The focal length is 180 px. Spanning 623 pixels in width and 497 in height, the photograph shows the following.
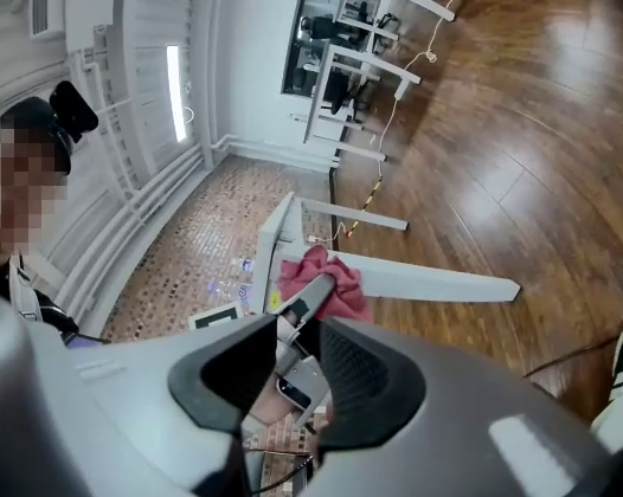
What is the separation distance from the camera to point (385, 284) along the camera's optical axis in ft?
1.000

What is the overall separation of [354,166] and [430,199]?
1616 mm

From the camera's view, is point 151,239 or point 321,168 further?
point 321,168

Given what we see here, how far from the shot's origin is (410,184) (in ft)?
3.458

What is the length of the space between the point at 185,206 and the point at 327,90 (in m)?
2.647

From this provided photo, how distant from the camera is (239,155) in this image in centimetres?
327.7

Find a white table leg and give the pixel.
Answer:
(426, 281)

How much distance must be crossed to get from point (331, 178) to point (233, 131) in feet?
7.081

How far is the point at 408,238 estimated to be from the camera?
1028 millimetres

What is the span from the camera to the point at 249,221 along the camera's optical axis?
2.339m

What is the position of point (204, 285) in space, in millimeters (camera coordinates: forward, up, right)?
(1699, -413, -1118)

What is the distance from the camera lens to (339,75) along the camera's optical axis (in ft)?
5.720

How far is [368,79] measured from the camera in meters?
1.826

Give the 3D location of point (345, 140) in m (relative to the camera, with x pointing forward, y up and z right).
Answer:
(2.927, 1.989, 0.646)

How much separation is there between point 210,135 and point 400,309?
3618 mm

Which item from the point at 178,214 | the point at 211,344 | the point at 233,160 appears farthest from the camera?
the point at 233,160

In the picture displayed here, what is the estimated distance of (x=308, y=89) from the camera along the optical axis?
2138mm

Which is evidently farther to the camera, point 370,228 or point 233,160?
point 233,160
